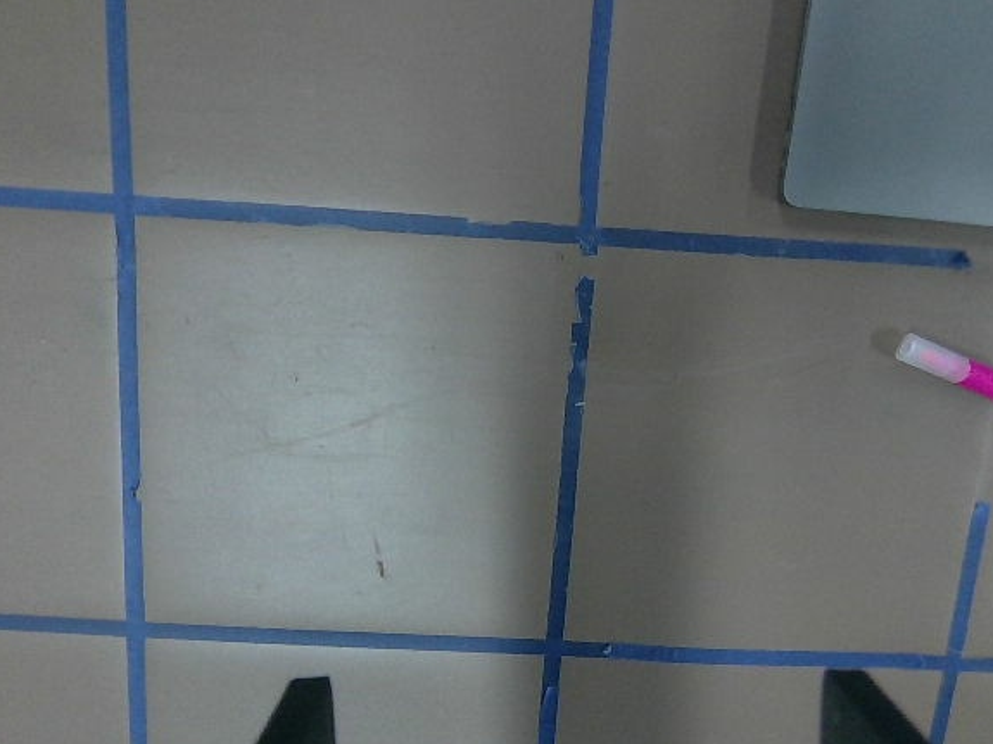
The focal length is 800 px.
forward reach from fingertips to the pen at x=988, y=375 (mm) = 286
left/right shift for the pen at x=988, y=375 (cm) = 25 right
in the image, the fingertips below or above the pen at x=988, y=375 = below
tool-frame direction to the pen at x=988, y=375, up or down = up
